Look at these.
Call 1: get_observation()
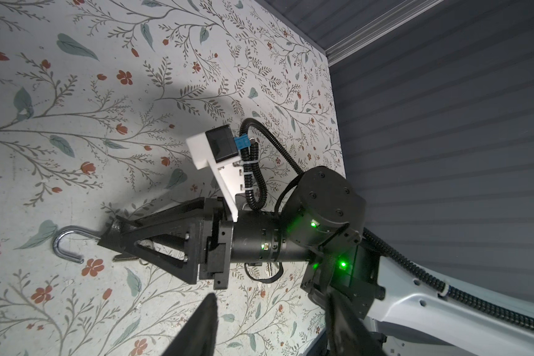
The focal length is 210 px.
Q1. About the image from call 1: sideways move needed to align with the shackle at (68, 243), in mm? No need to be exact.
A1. 189 mm left

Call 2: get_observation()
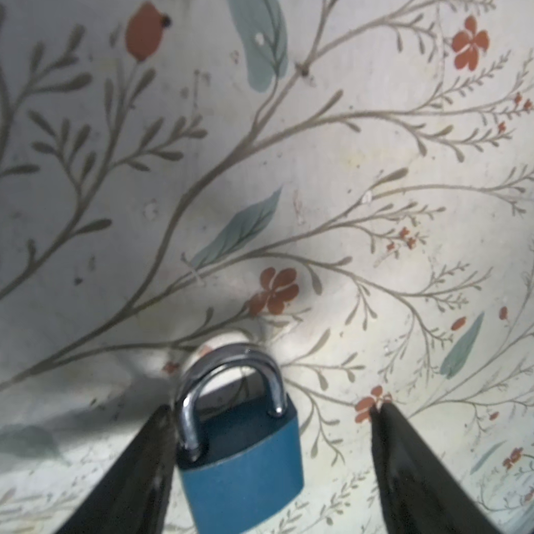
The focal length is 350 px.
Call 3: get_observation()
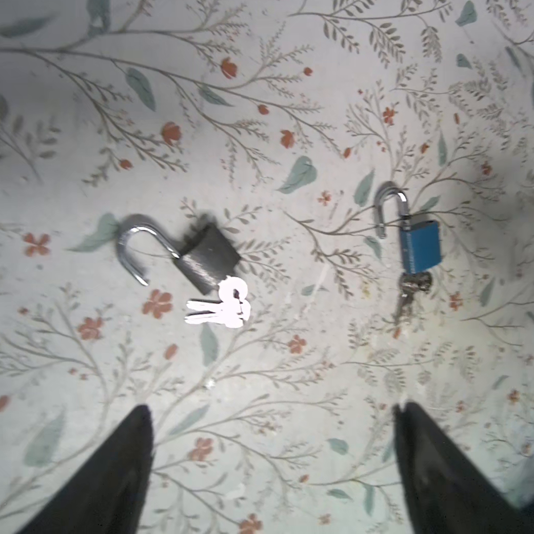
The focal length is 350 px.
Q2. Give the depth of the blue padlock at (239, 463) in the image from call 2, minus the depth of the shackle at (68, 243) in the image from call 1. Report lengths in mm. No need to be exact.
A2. -99 mm

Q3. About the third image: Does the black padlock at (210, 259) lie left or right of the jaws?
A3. Left

